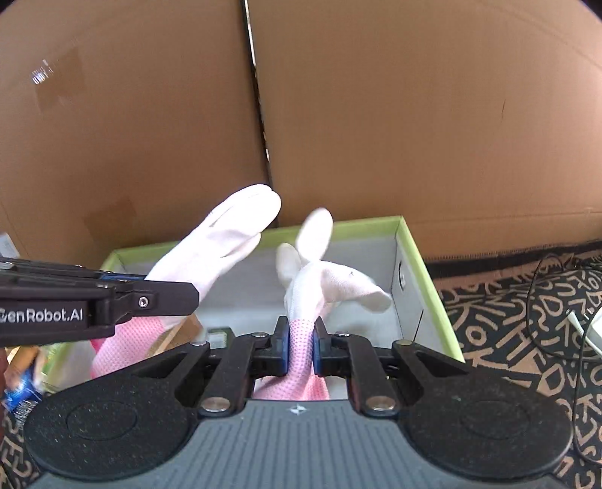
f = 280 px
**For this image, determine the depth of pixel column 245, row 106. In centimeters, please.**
18.6 centimeters

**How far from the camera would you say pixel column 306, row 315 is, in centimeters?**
12.6 centimeters

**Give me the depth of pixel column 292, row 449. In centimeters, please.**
4.3 centimeters

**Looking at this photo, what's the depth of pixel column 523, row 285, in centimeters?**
27.2 centimeters

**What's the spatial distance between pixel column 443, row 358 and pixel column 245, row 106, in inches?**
7.9 inches

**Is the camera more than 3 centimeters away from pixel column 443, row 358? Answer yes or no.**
yes

